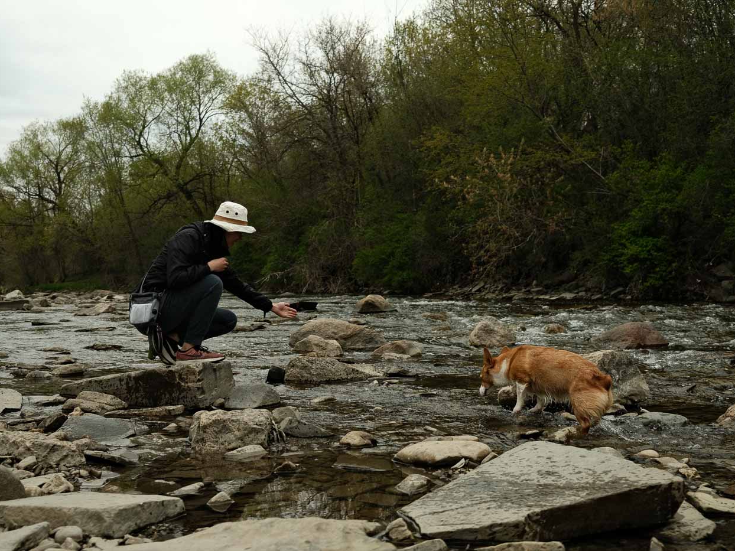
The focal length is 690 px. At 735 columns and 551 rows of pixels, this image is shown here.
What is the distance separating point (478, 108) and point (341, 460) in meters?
27.3

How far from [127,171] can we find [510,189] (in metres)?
36.8

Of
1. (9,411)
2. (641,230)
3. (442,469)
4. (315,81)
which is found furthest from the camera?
(315,81)

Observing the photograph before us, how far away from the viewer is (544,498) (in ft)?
11.0

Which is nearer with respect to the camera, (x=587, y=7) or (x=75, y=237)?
(x=587, y=7)

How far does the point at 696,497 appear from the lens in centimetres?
372

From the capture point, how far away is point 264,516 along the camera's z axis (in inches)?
142

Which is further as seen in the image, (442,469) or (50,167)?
(50,167)

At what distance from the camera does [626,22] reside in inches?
1104

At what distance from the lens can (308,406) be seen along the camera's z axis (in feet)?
21.8

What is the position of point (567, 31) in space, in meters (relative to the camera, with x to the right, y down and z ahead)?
(8.52, -10.42, 29.67)

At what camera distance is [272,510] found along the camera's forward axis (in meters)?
3.71

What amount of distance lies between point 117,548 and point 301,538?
786mm

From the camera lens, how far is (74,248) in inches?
2326

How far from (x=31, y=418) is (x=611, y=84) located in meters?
24.9

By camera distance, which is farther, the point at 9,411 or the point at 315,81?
the point at 315,81

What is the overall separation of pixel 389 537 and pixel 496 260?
2415 centimetres

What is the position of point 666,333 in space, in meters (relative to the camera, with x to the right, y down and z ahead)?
(5.58, 1.09, 13.02)

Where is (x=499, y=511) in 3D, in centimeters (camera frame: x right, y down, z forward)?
(62, 111, 328)

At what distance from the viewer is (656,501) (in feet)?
11.1

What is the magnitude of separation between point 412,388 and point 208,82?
46211 millimetres

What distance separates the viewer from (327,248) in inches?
1459

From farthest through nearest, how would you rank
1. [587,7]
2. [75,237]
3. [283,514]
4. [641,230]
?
[75,237], [587,7], [641,230], [283,514]
